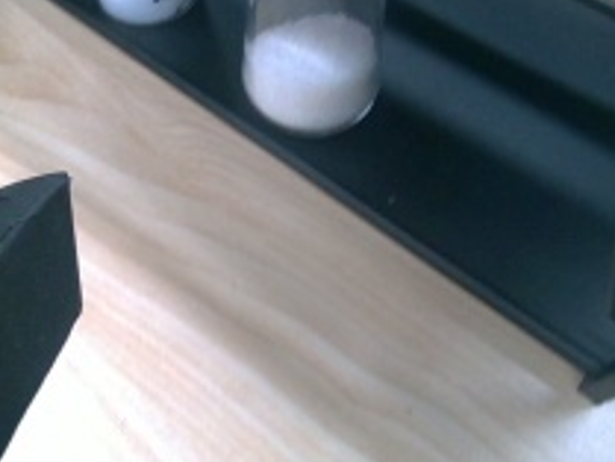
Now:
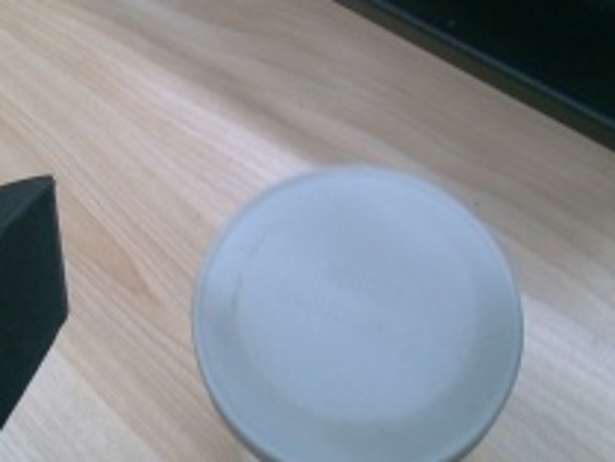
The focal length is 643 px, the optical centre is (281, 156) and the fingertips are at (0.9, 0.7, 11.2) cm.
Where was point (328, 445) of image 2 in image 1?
out of view
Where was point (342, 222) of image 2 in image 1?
out of view
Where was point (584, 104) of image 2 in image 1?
[518, 305]
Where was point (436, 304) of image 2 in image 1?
out of view
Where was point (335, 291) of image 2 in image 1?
out of view
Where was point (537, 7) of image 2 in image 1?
[476, 182]
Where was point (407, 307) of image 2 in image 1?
out of view
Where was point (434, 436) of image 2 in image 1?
out of view
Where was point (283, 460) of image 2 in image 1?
out of view
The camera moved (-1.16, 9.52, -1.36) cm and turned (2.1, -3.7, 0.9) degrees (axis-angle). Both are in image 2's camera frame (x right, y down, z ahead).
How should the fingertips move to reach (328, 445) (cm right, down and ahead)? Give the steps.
Same point in image 1: out of view, so can't triangulate
Estimated depth ≈ 9.9 cm
Right of the camera = (x − centre x) × depth ÷ focal length = (328 − 281) × 9.9 ÷ 643 = 0.7 cm
Down from the camera = (y − centre y) × depth ÷ focal length = (445 − 156) × 9.9 ÷ 643 = 4.4 cm
From the fingertips = (right, down, depth) − fingertips = (0.7, 4.4, 9.9) − (0.9, 0.7, 11.2) = (-0.2, 3.7, -1.3) cm
Between the fingers? no
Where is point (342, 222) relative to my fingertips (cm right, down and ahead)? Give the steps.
Same point in image 1: out of view, so can't triangulate
Estimated depth ≈ 11.9 cm
Right of the camera = (x − centre x) × depth ÷ focal length = (342 − 281) × 11.9 ÷ 643 = 1.1 cm
Down from the camera = (y − centre y) × depth ÷ focal length = (222 − 156) × 11.9 ÷ 643 = 1.2 cm
From the fingertips = (right, down, depth) − fingertips = (1.1, 1.2, 11.9) − (0.9, 0.7, 11.2) = (0.2, 0.5, 0.7) cm
Between the fingers? yes
